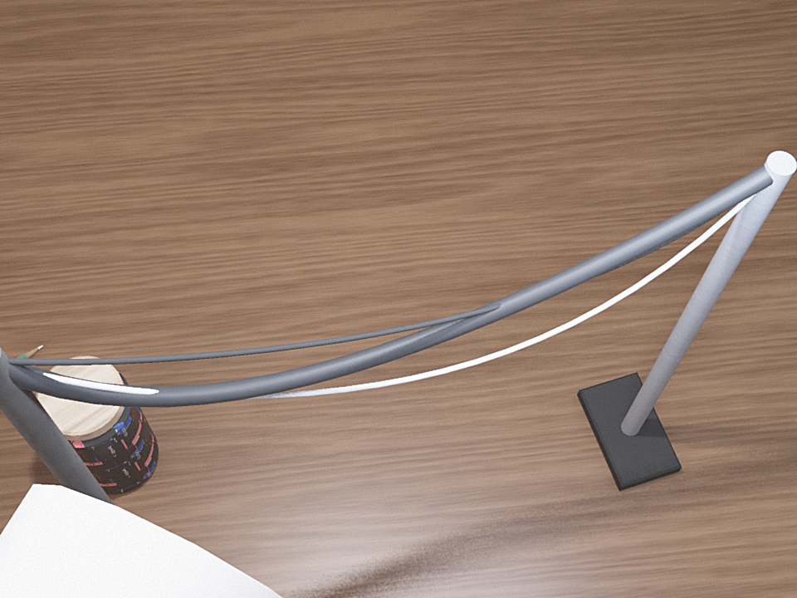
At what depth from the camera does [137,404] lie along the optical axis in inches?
22.40

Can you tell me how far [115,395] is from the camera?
558mm

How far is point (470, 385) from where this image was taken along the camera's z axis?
963 mm

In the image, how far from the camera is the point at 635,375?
3.130ft

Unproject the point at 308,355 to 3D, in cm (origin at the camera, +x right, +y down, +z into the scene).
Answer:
(-8.1, 5.0, 97.4)

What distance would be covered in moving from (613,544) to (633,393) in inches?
5.20

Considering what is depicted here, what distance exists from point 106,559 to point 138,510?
65.8cm

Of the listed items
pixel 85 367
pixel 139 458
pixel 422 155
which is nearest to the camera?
pixel 85 367

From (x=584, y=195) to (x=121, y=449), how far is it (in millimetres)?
500

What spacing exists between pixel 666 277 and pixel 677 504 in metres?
0.218

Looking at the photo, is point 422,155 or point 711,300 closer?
point 711,300

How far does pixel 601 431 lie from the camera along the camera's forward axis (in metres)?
0.929

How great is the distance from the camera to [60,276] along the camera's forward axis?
1.006m

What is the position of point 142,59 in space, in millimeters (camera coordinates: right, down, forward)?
(-265, -248, 1126)

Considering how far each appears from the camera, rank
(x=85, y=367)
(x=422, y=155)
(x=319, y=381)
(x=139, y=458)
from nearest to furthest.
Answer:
(x=319, y=381), (x=85, y=367), (x=139, y=458), (x=422, y=155)

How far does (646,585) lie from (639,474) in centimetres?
9.0

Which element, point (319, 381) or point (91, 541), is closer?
point (91, 541)

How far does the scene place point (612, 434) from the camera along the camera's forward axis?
36.54 inches

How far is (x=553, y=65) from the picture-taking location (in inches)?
44.56

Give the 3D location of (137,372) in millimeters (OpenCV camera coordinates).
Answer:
(-231, 65, 963)

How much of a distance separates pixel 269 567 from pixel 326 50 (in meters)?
0.540

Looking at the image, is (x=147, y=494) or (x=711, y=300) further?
(x=147, y=494)

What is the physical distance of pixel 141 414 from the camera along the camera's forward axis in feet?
2.821
